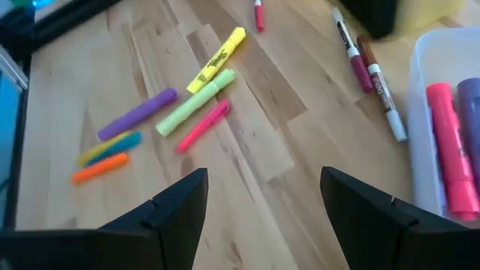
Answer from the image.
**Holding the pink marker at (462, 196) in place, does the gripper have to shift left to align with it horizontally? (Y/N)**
N

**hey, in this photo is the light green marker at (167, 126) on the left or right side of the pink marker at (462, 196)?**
left

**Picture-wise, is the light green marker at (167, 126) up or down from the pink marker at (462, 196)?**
up

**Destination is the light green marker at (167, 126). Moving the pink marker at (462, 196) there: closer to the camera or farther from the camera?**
farther

